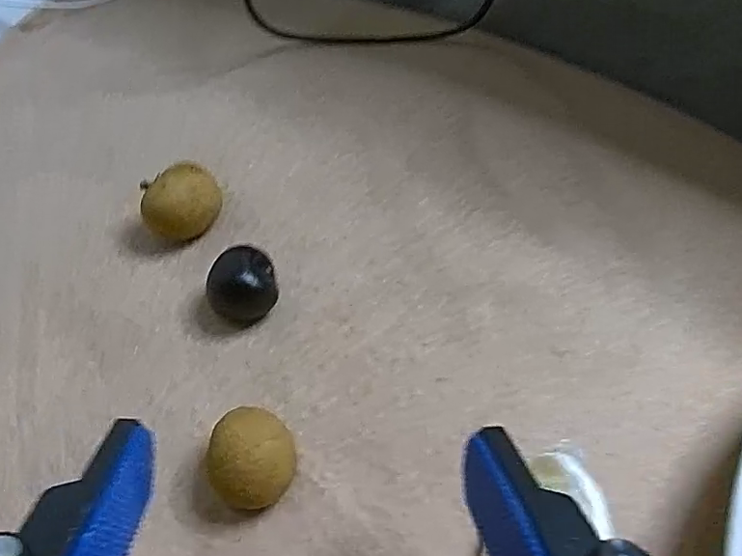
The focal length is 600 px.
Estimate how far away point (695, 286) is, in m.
0.172
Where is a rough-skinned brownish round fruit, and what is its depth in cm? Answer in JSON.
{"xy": [250, 469], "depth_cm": 14.6}
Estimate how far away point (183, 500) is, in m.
0.162
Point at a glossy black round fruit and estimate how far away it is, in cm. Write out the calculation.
Location: (240, 286)
Edges: (215, 313), (270, 258)
Size in the image = √((270 - 215)² + (313 - 258)²) = 78 px
True size ≈ 2.5 cm
Depth = focal length · true size / size in the image = 600 · 2.5 / 78 = 19.2 cm
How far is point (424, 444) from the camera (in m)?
0.161
